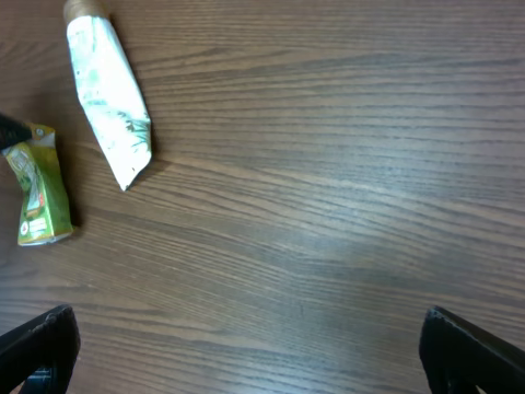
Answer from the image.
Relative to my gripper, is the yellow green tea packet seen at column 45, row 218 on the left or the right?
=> Left.
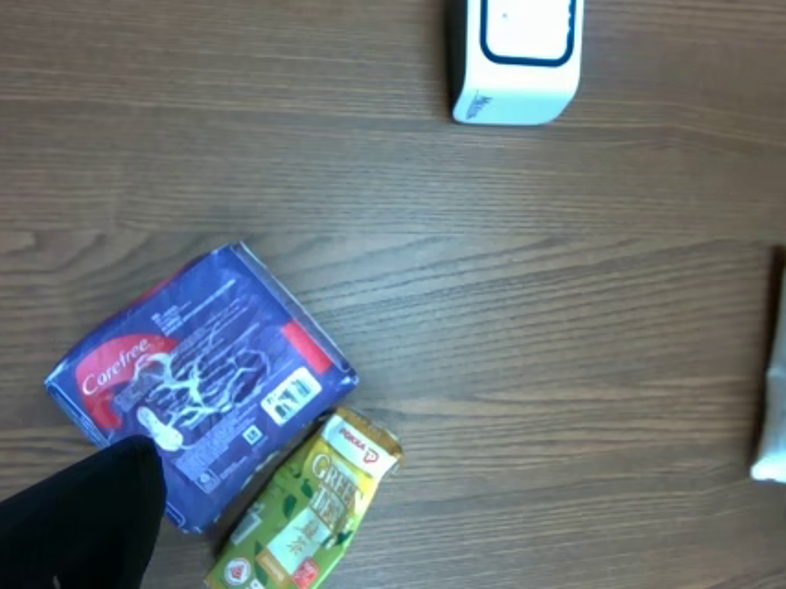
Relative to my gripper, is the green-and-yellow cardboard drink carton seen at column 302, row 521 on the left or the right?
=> Left.
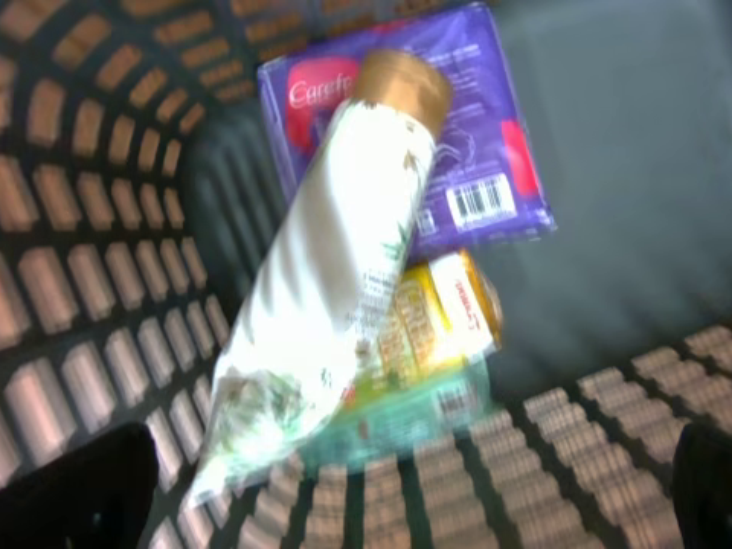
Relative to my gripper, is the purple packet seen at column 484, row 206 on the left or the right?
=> Right.
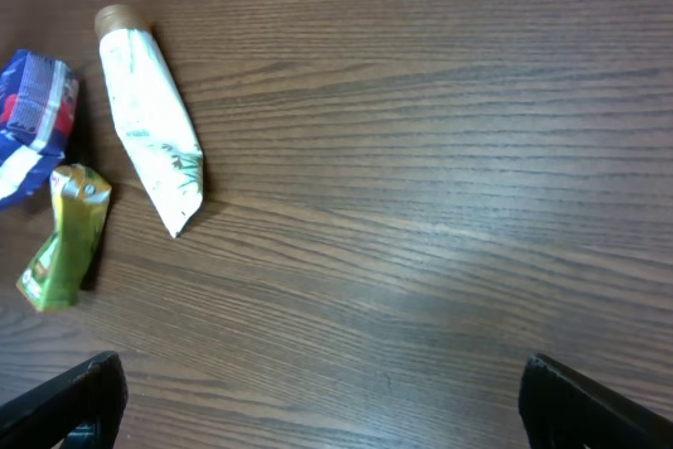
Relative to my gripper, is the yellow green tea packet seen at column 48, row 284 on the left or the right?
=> Left.
